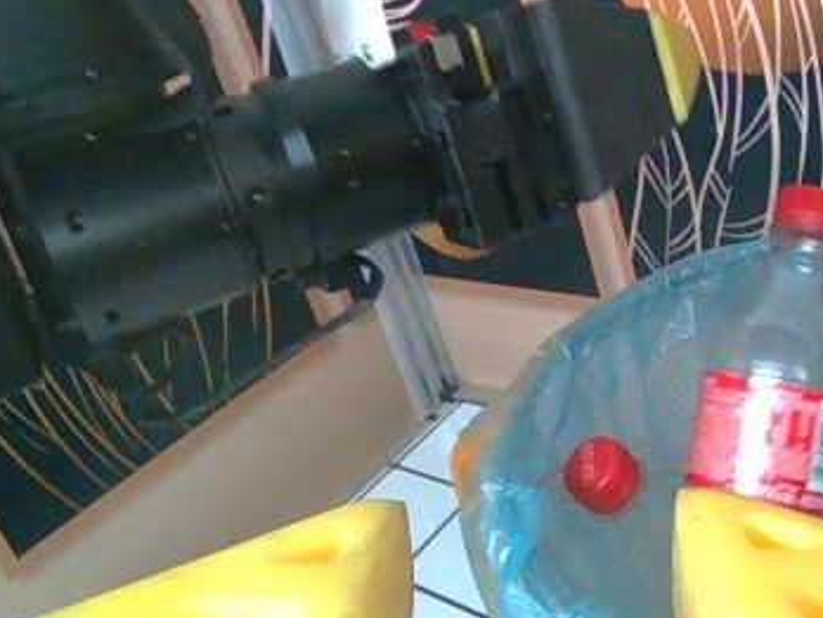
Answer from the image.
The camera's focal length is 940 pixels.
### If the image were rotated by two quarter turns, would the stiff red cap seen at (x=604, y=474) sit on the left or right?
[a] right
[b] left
b

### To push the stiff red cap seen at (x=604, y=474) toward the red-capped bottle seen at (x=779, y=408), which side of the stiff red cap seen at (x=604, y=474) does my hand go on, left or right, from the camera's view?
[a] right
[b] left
b

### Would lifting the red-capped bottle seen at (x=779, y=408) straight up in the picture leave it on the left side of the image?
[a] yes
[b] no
b

